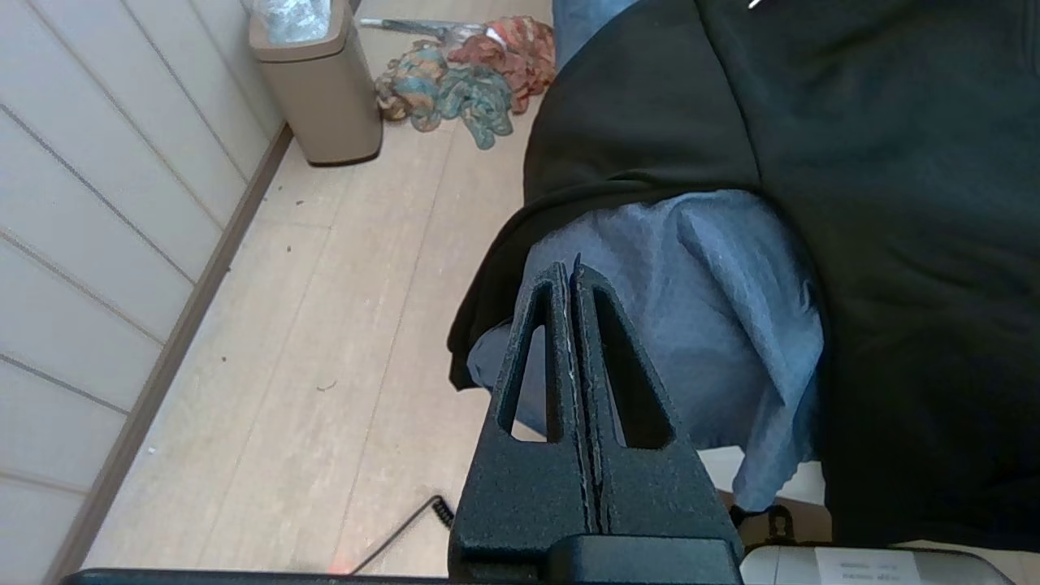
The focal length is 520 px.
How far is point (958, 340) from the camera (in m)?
0.302
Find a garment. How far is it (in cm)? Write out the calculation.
Pixel: (691, 254)
Endpoints: (612, 209), (812, 418)
Apparent size = sqrt((812 - 612)^2 + (418 - 209)^2) = 289 px
True size: about 19.8 cm
Distance from the camera = focal length * true size / apparent size = 520 * 19.8 / 289 = 35.6 cm
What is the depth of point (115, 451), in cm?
87.2
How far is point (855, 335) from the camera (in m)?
0.316
